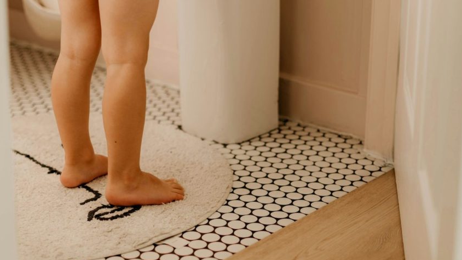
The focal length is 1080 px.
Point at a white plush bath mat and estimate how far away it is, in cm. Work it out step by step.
Pixel: (88, 205)
Opposite edges: (16, 204), (231, 180)
Apparent span = sqrt((231 - 16)**2 + (204 - 180)**2) = 216 px
Actual span ~ 43.0 cm
Depth = focal length * actual span / apparent span = 1080 * 43.0 / 216 = 215.0 cm
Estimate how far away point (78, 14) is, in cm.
204.9
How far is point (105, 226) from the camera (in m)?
2.028
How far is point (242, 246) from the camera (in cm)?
195.7
